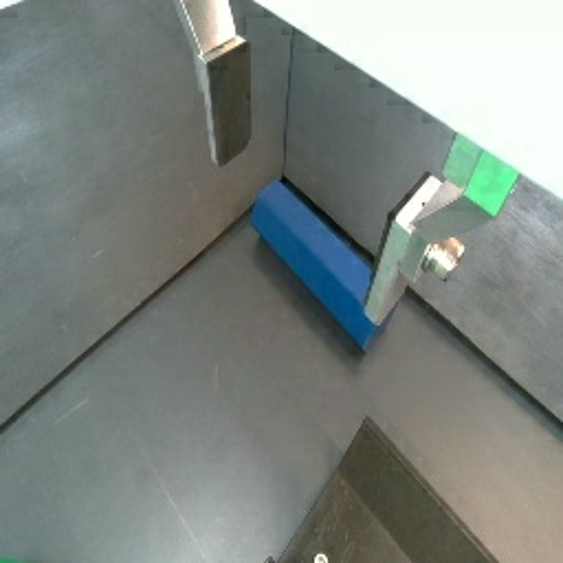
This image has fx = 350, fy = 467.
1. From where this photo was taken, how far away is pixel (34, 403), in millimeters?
294 millimeters
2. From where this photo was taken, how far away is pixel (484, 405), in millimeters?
292 millimeters
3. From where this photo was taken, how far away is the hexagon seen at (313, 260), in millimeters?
310 millimeters
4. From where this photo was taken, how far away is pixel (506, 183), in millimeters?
86 millimeters
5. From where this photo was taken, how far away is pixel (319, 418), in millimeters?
287 millimeters
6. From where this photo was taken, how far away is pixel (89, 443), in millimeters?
279 millimeters
